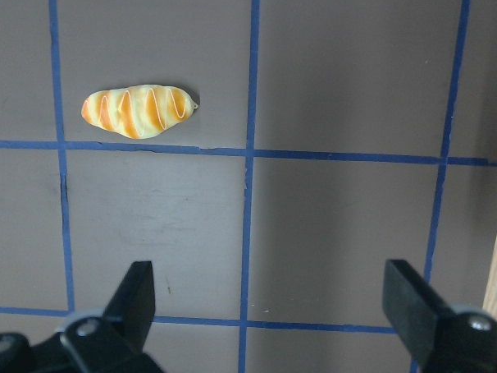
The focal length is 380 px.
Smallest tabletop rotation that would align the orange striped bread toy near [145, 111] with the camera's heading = 78°
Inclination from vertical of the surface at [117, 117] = 77°
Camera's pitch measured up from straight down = 14°
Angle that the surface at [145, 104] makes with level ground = 12°
